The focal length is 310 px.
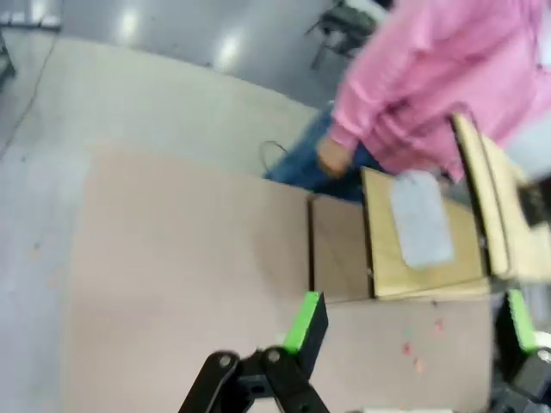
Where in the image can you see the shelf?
[388,268]

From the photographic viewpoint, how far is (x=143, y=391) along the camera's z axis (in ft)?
1.154

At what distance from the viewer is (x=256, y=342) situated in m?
0.506

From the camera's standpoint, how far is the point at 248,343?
49.4 centimetres
